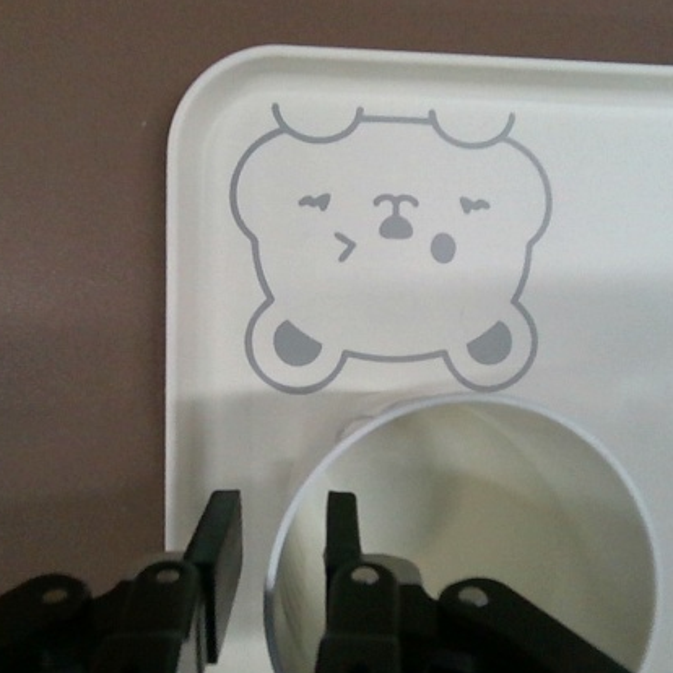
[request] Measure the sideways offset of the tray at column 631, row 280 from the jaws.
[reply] The left-right offset of the tray at column 631, row 280 with respect to the end effector is 11.4 centimetres right.
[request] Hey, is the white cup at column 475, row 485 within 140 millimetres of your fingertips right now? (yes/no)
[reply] yes
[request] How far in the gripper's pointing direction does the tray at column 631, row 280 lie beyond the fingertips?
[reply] The approach depth from the fingertips to the tray at column 631, row 280 is about 5.1 centimetres.
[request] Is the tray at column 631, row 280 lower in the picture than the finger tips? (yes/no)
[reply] No.
